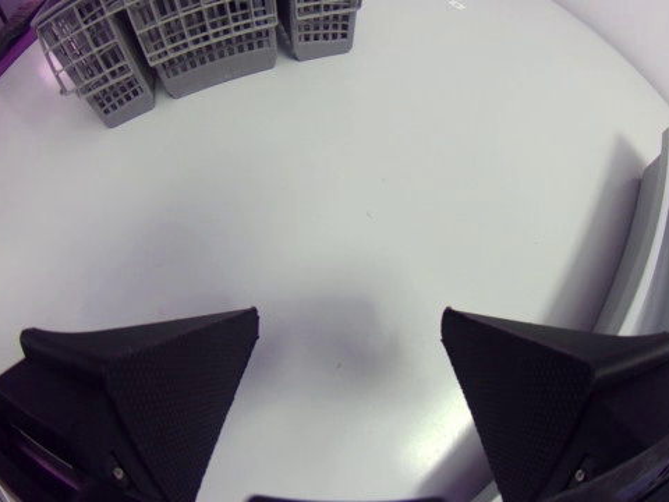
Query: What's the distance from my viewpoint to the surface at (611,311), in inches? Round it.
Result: 5
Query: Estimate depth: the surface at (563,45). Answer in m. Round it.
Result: 0.25
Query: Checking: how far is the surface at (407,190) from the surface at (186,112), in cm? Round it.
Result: 16
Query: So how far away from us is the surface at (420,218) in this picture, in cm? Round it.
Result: 17
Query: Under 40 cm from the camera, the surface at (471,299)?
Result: Yes
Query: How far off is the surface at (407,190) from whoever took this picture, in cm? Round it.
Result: 18
